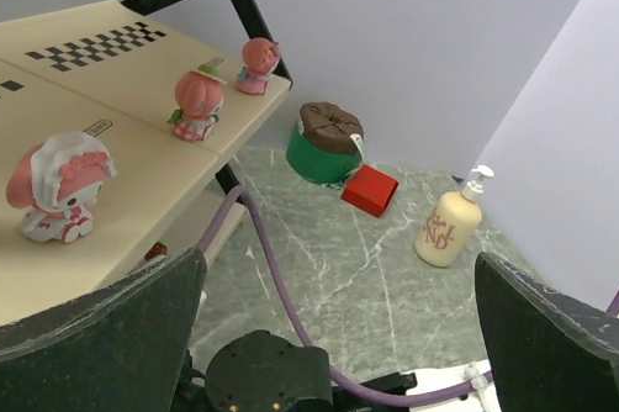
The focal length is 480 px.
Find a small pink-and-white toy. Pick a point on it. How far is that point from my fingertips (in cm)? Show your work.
Where the fingertips would meet: pixel (336, 260), depth ≈ 14.9 cm
Small pink-and-white toy: pixel (57, 180), depth ≈ 24.6 cm
Ahead = object depth − fingertip depth = 24.6 − 14.9 = 9.7 cm
Right of the fingertips ≈ -14.8 cm
Down from the fingertips ≈ -2.9 cm
Straight-line distance = √(ahead² + right² + down²) = √(9.7² + (-14.8)² + (-2.9)²) = 17.9 cm
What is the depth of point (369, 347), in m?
0.631
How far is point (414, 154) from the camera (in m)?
1.120
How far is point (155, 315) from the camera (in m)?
0.116
